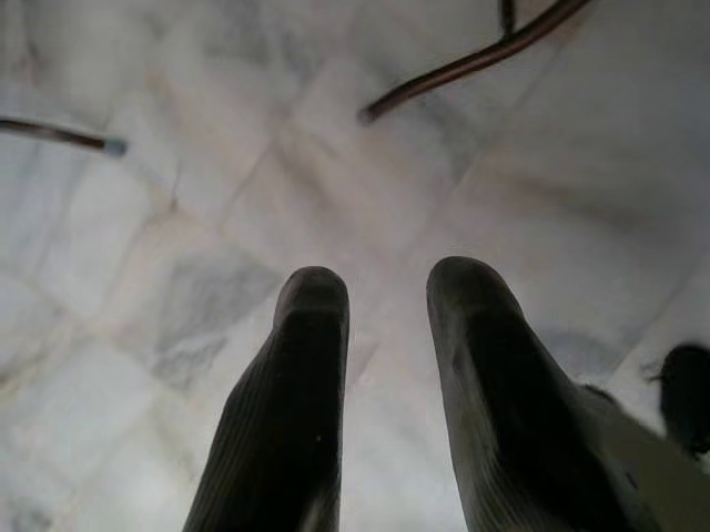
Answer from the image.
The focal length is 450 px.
Which sits closer to the camera, the spot at (100, 116) or the spot at (333, 228), in this frame?
spot at (333, 228)
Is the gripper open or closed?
The gripper is open, with a gap between its two fingers.
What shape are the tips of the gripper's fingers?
The fingertips are rounded.
How far apart are the spot at (333, 228) and the pale tiled floor at (166, 223) in real space, point to point in cm?
28.1
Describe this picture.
Two dark, ribbed gripper fingers point out over a pale, marble-like floor, with thin brown tube-like pieces near the top and left and a dark object at the right edge.
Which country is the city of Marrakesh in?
Morocco
